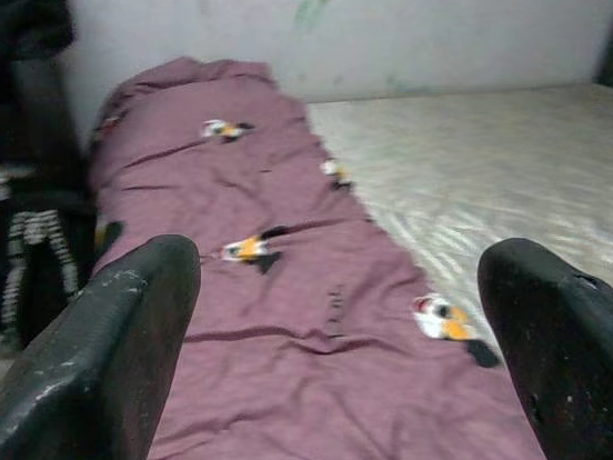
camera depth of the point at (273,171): 92.0 centimeters
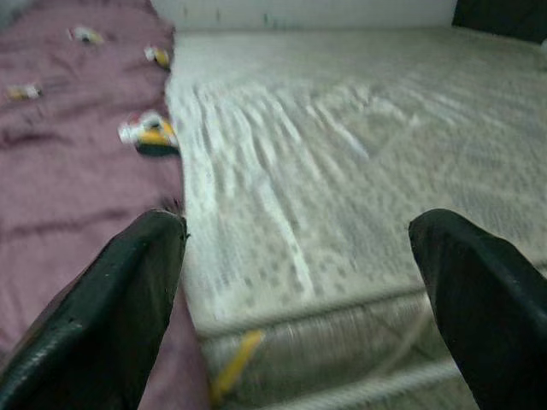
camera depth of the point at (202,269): 29.3 centimeters
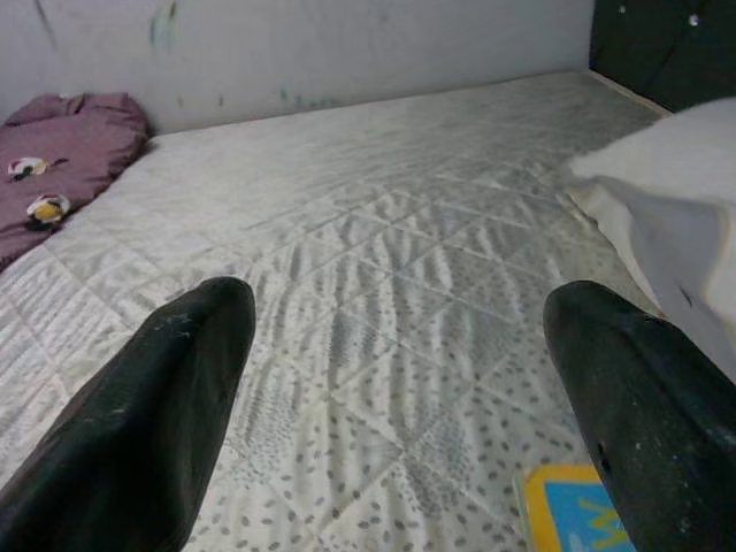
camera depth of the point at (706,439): 5.8 centimeters
